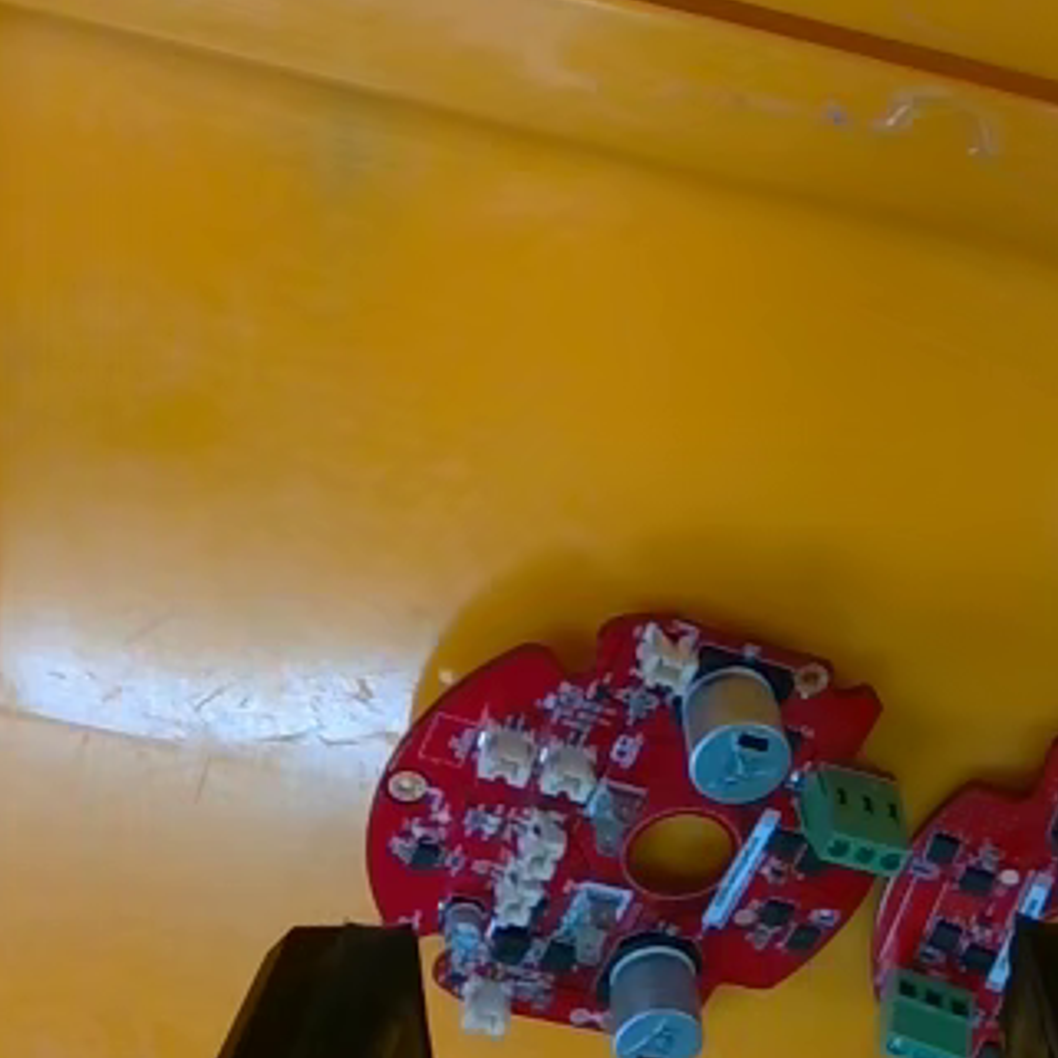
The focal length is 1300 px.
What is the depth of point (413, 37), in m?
0.126
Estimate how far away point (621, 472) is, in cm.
21.1
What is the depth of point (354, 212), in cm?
19.7
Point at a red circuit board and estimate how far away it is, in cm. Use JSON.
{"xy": [440, 825], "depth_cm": 21.8}
